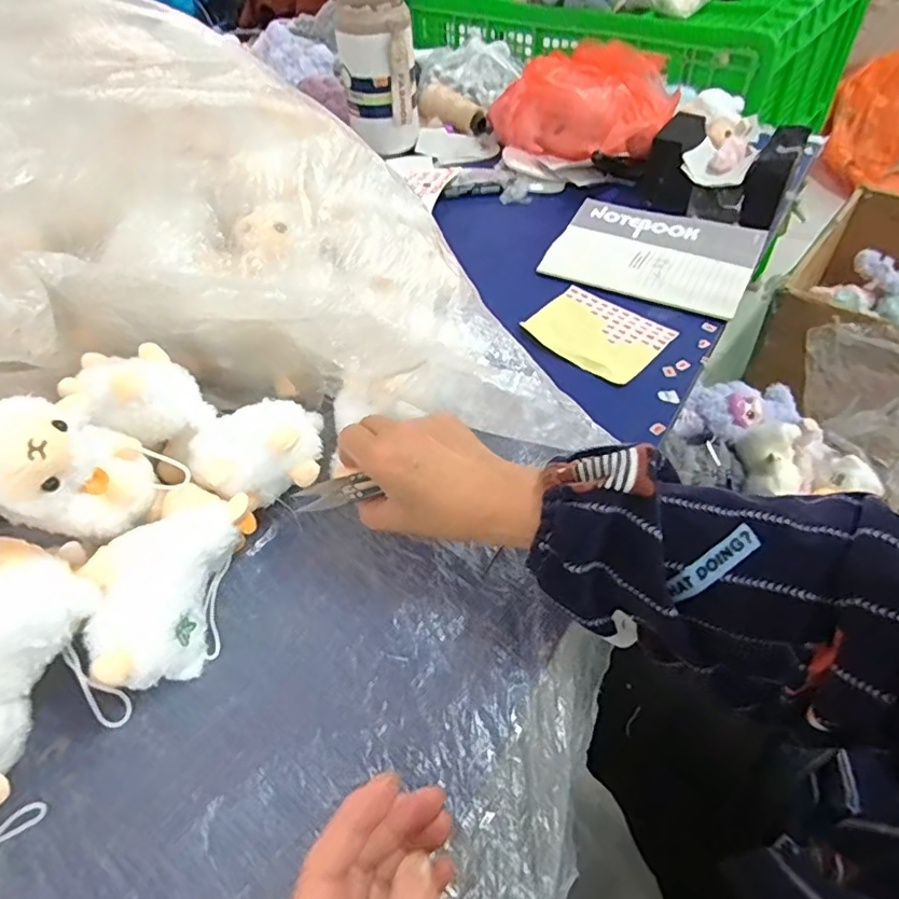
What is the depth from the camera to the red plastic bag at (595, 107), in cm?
77.0
